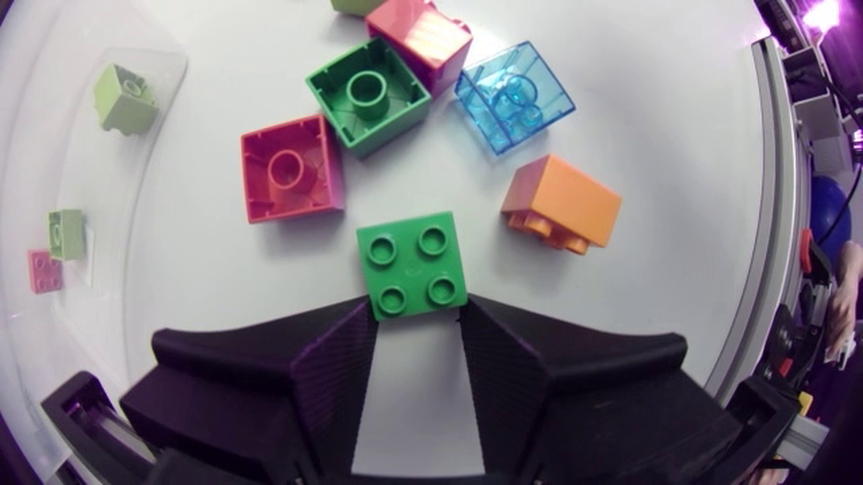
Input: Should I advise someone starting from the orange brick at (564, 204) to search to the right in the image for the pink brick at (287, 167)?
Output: no
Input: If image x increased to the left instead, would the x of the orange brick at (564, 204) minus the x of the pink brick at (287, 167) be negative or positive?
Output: negative
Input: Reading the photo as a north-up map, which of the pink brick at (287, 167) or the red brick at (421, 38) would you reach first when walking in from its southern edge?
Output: the pink brick
